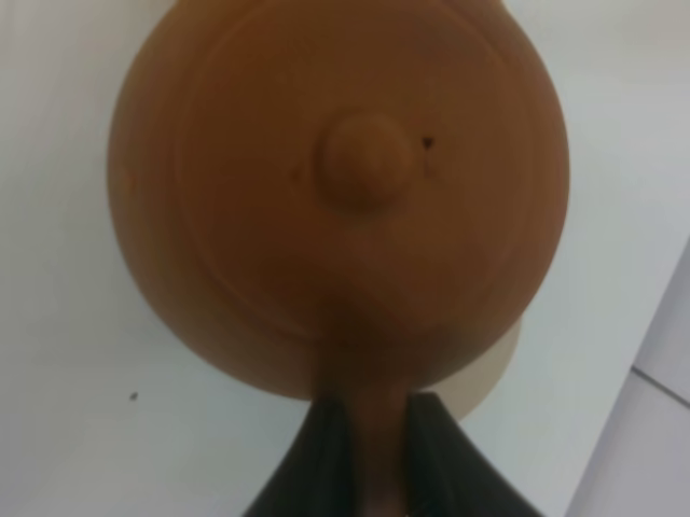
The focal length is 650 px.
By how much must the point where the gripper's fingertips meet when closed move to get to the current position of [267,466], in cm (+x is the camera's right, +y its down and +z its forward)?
(-3.8, 6.2, 17.2)

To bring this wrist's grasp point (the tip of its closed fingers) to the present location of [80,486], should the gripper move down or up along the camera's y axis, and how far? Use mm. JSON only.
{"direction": "down", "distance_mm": 52}

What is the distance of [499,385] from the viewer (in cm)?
36.6

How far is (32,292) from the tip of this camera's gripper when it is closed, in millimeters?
125

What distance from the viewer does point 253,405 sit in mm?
271

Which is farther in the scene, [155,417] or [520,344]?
[520,344]

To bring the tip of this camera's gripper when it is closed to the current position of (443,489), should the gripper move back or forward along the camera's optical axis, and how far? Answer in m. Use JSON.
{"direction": "back", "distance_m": 0.036}

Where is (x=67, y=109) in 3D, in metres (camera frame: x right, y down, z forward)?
(-0.079, -0.042, 0.187)

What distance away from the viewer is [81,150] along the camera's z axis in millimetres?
191

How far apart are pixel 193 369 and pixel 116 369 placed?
29mm

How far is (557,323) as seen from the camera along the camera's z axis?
1.233 feet

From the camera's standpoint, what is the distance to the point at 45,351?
0.209m

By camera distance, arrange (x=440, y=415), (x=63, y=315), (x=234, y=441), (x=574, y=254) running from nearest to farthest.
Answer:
(x=440, y=415) < (x=63, y=315) < (x=234, y=441) < (x=574, y=254)

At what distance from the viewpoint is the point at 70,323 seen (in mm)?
209

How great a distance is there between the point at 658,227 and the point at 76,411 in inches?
13.11

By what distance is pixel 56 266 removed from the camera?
0.651 feet

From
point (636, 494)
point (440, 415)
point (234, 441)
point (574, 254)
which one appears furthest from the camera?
point (636, 494)

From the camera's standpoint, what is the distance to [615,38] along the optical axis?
0.978ft

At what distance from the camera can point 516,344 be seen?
36.0 cm

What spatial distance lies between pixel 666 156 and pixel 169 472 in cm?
30.3

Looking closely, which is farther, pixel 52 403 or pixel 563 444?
pixel 563 444

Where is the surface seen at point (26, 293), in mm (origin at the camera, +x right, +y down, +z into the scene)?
(-95, 10, 197)

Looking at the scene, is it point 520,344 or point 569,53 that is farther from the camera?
point 520,344

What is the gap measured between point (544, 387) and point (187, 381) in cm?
23.4

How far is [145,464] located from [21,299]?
3.45 inches

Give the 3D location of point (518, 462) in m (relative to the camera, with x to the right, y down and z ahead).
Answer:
(0.107, 0.128, 0.417)

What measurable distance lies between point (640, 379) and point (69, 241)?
1.349ft
